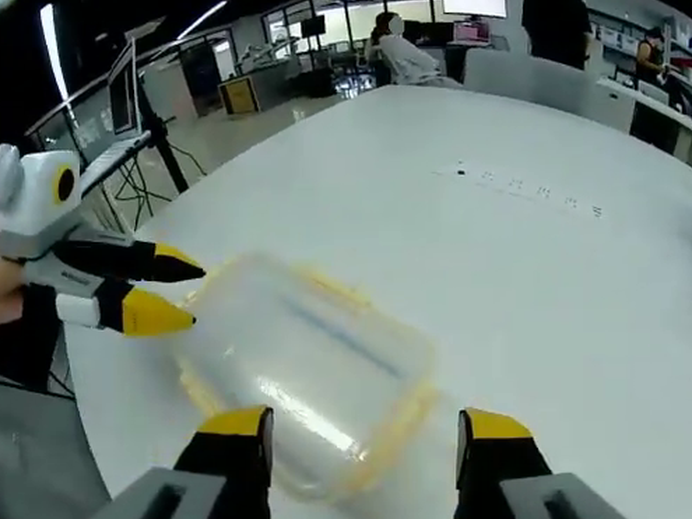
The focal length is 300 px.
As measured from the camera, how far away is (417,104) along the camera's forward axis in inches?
28.20

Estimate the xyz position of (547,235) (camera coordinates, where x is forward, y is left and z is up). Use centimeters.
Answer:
(27.3, -22.4, 2.8)

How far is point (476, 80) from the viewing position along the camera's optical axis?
767mm

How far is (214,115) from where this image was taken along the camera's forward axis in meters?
4.834

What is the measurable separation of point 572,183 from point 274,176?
49.1 cm

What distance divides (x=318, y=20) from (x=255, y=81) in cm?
130.8

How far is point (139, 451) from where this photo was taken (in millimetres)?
172

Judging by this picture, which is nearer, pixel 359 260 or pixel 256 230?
pixel 359 260

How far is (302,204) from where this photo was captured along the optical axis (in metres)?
0.398

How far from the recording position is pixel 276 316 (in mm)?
264

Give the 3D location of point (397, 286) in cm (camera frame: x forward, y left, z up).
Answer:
(26.4, -4.7, -2.4)

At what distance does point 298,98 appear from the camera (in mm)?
4253

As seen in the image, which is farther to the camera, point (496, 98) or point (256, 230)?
point (496, 98)

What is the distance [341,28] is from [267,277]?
19.021ft

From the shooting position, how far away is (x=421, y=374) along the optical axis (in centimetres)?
19.8

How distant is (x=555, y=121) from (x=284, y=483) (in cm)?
88.1

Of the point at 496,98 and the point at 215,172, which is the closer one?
the point at 215,172

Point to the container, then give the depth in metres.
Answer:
(311,365), 0.221 metres
